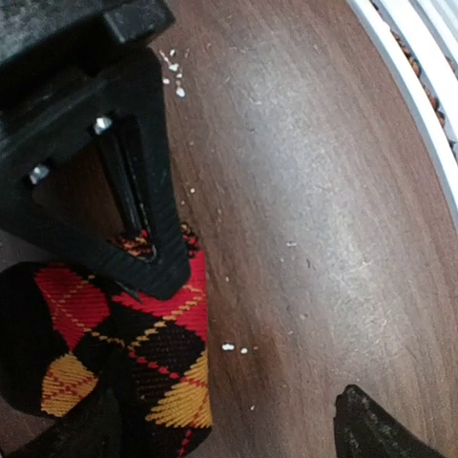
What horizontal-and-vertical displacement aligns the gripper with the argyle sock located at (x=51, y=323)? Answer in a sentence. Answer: For a straight-on approach to the argyle sock located at (x=51, y=323), shift the end effector 7.8cm left and 0.0cm up.
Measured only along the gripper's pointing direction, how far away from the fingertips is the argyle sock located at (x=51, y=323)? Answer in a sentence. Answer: Only counting the approach direction, the argyle sock located at (x=51, y=323) is forward of the fingertip plane by 3.5cm.
